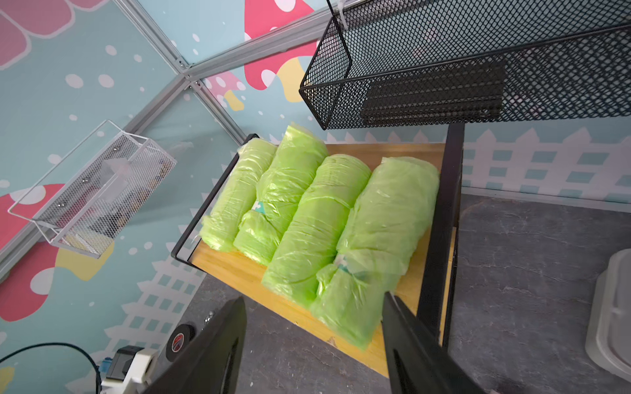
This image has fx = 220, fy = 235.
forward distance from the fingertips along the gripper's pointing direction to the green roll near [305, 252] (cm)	7
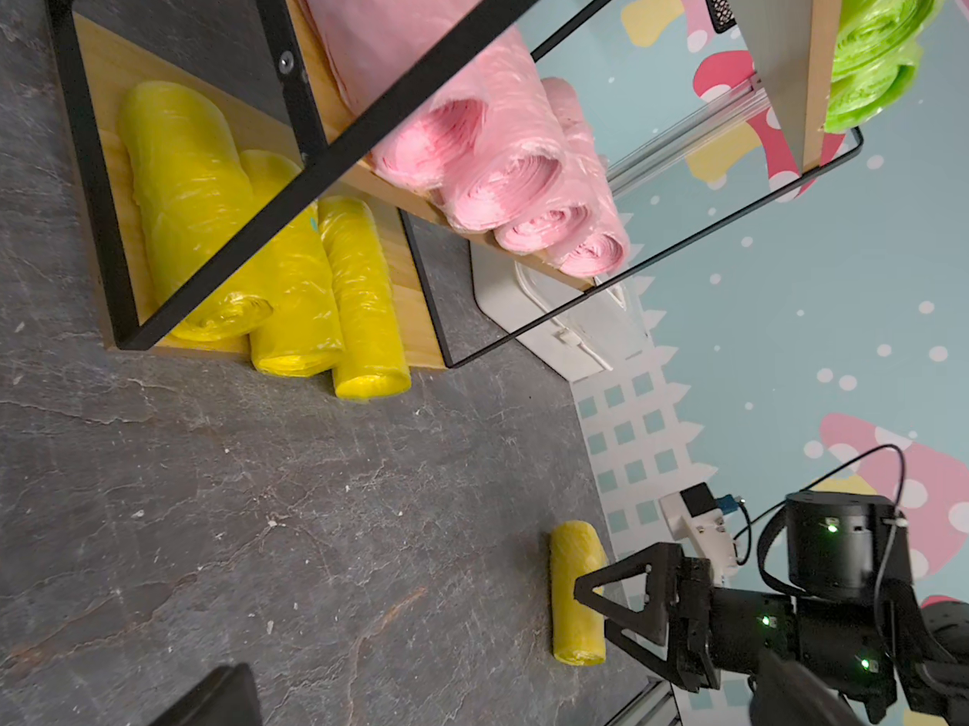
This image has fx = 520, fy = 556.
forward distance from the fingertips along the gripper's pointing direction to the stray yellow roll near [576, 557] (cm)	34
